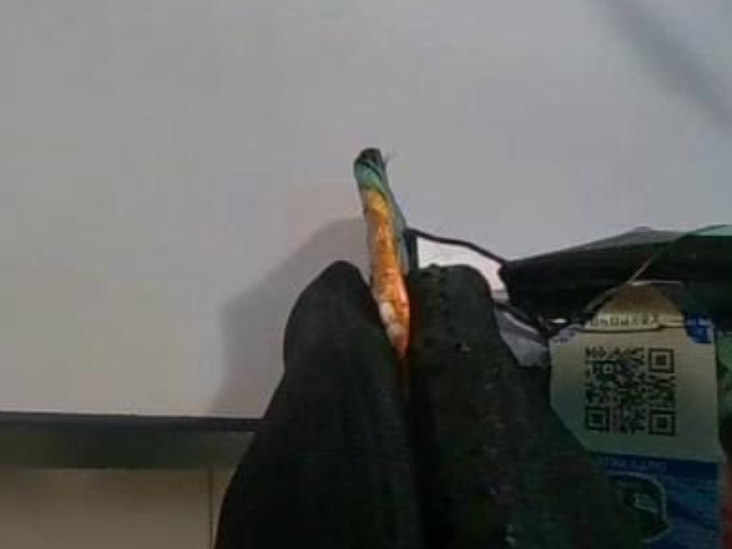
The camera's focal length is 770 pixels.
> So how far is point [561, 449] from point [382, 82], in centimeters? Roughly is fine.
9
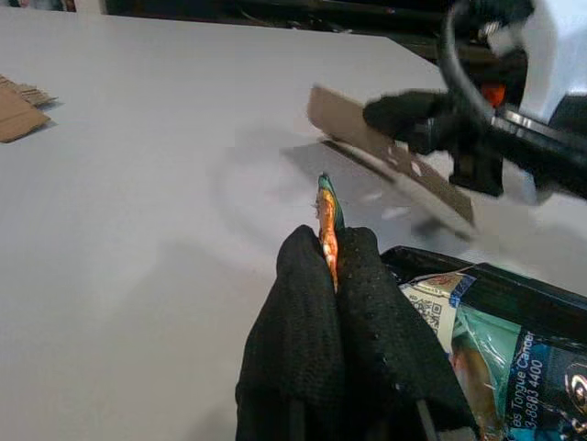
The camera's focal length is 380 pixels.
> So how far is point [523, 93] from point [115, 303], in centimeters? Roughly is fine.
21
